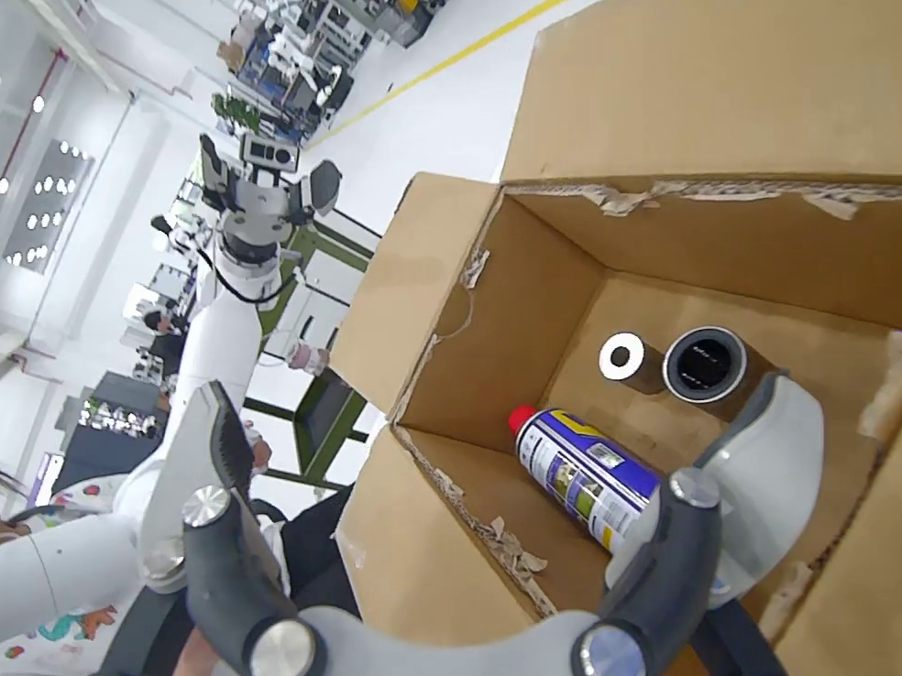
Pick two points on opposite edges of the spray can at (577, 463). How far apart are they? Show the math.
True size ≈ 6.2 cm
Edges: (554, 497), (599, 433)
Size in pixels = √((599 - 554)² + (497 - 433)²) = 78 px
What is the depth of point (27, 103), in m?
5.34
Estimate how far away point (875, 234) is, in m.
0.17
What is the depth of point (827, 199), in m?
0.17
